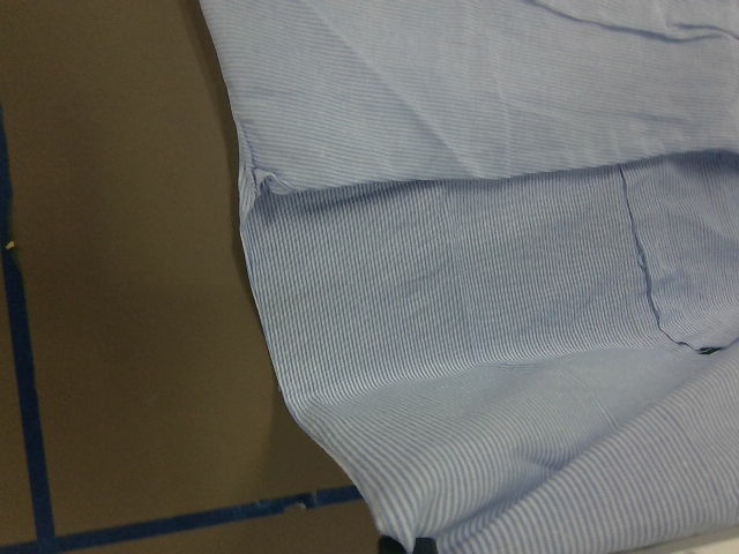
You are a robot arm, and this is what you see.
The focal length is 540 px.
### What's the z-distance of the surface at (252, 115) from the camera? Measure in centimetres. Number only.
32.0

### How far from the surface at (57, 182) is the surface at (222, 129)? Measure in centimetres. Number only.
9.8

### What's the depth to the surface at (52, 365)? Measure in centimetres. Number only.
30.7

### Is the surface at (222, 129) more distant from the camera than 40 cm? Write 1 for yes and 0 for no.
0

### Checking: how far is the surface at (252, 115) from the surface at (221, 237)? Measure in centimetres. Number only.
7.5

